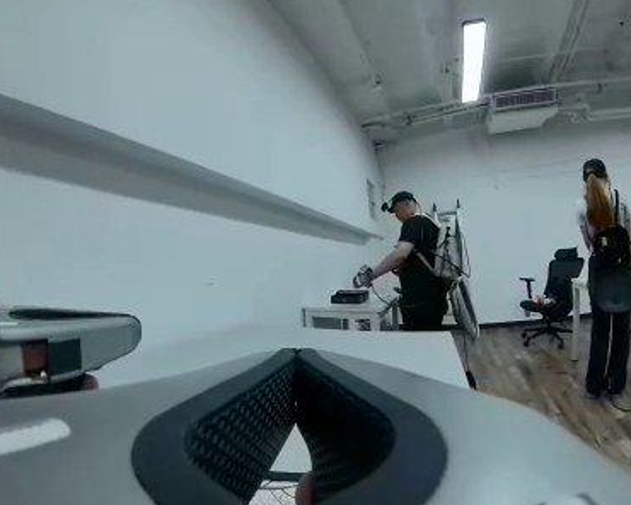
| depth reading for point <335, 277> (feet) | 8 |
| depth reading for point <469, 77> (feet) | 6 |
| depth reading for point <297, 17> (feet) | 5 |
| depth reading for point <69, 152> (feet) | 2 |
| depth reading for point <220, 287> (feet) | 4 |
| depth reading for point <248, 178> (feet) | 4 |
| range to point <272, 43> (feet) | 5 |
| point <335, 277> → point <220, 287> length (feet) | 4 |
